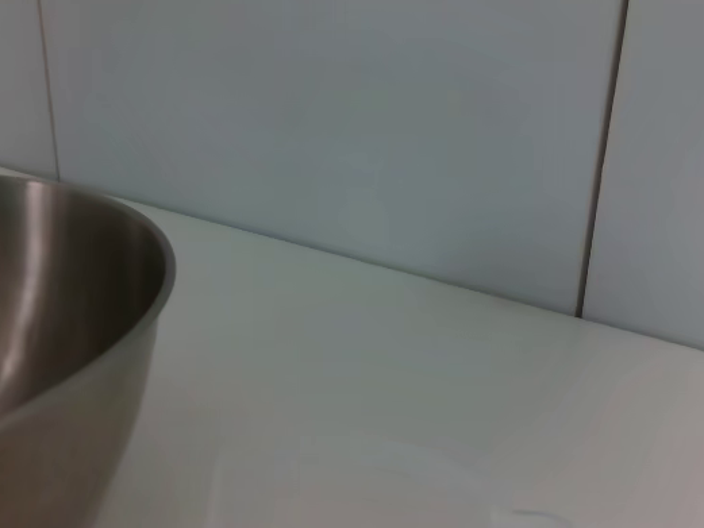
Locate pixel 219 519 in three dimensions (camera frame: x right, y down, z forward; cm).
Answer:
(-4.6, 8.8, 28.7)

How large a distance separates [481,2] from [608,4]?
2.49 inches

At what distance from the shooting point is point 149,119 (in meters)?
0.552

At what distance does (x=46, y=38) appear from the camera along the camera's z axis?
575mm

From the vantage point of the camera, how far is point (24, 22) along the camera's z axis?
58.1 cm

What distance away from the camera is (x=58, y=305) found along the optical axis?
12.32 inches

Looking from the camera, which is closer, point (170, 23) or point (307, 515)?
point (307, 515)

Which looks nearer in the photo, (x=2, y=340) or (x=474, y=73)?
(x=2, y=340)

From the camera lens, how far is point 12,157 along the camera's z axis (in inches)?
25.06

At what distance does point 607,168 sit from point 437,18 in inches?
4.60

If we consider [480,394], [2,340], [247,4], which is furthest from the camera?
[247,4]

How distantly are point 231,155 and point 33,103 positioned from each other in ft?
0.591

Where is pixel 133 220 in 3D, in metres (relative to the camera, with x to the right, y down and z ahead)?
(-0.075, -0.015, 0.283)

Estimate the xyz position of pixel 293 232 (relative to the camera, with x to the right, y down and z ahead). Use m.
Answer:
(-0.037, -0.020, 0.523)

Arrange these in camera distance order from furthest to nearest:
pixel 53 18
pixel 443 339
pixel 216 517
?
pixel 53 18 → pixel 443 339 → pixel 216 517

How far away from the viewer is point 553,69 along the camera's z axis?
40.2 cm

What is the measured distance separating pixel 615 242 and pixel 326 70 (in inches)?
7.37

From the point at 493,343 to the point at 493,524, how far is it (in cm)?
13.5

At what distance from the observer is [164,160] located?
55.8 cm

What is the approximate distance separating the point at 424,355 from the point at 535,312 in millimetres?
83

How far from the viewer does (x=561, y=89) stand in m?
0.403

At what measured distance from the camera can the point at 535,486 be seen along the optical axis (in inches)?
12.19

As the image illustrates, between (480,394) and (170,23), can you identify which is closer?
(480,394)
